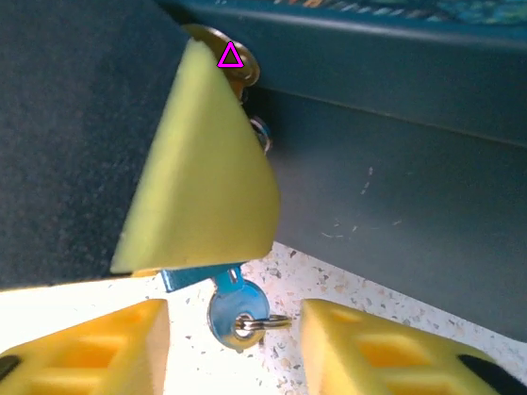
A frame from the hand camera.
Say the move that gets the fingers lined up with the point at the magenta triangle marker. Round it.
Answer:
0 centimeters left, then 6 centimeters up
